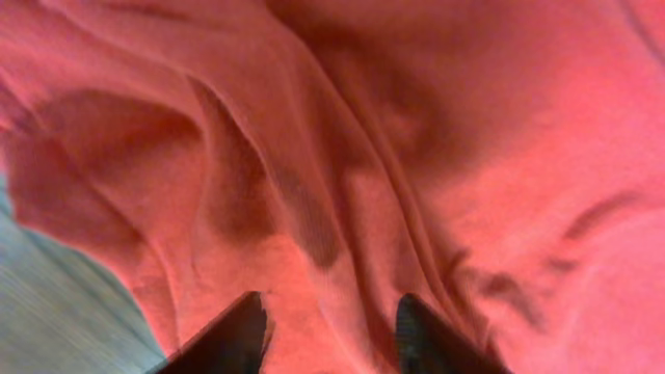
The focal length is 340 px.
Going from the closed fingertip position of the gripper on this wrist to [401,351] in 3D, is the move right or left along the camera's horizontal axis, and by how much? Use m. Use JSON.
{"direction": "right", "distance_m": 0.019}

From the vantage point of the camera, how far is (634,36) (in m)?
0.102

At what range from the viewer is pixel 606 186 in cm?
11.5

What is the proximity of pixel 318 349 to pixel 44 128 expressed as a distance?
133 mm

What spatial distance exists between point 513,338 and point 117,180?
0.164 m

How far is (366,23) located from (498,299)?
11.1 centimetres

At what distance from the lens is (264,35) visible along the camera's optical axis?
104 millimetres

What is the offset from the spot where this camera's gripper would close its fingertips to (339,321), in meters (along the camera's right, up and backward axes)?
(0.004, -0.017, -0.033)

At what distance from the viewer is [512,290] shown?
5.02 inches

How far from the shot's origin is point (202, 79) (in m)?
0.108

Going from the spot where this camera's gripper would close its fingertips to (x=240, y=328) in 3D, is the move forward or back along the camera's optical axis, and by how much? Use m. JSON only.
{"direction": "back", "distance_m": 0.023}

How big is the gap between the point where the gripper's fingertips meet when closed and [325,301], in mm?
33

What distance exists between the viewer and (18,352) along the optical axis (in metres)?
0.150

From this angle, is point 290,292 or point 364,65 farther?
point 290,292

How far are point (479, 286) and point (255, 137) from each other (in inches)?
3.89

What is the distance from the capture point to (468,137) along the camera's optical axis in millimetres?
113

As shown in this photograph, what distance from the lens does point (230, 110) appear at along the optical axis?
0.110 meters

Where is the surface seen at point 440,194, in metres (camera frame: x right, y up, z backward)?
(0.039, -0.003, -0.118)

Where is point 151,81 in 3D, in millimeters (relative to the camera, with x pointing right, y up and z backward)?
(-59, 35, -111)

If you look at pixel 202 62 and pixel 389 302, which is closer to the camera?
pixel 202 62

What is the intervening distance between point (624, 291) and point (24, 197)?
0.755 ft

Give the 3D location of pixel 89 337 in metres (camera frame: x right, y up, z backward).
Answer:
(-0.104, -0.066, -0.145)

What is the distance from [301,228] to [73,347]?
0.121m

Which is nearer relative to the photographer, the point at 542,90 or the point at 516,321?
the point at 542,90

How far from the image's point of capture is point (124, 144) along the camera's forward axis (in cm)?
12.0
